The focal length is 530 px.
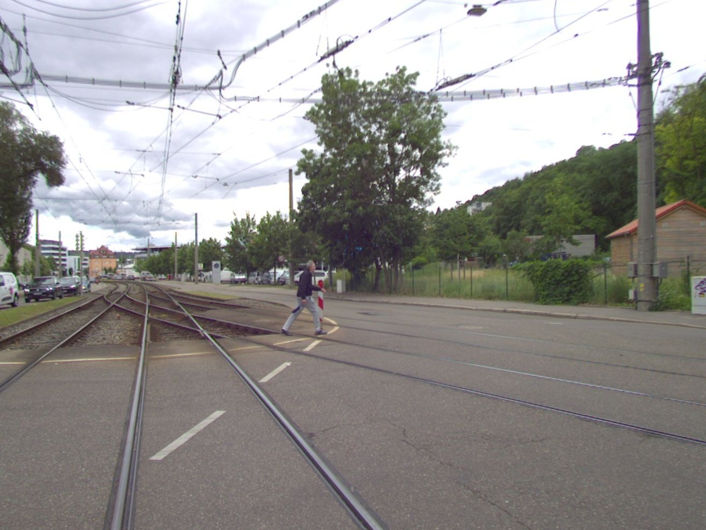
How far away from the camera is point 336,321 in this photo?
15.3m

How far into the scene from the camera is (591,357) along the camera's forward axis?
9.04 meters

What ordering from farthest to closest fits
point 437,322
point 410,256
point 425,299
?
point 410,256
point 425,299
point 437,322

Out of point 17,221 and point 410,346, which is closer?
point 410,346

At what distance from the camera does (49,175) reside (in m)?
41.5

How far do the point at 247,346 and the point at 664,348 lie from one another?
7.50 metres

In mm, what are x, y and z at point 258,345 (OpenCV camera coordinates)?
(-1883, 1544, 10417)

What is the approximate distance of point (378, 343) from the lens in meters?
10.8

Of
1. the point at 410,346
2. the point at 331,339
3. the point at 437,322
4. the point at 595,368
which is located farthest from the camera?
the point at 437,322

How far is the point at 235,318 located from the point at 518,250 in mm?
55099

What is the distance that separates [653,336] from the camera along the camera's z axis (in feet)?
38.8

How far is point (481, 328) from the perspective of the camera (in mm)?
13291

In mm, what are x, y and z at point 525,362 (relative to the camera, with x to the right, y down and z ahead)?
(2612, 1449, 8485)

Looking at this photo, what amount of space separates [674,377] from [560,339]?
378 centimetres

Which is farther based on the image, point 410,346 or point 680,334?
point 680,334

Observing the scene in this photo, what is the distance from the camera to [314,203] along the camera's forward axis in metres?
34.6

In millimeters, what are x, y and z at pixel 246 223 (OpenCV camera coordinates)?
(-14248, -5338, 70126)

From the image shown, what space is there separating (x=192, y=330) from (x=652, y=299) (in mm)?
14691

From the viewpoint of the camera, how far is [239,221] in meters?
69.7

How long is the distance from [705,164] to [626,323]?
243 feet

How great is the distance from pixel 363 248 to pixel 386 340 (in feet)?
95.9

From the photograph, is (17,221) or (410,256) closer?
(410,256)

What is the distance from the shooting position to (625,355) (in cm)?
910
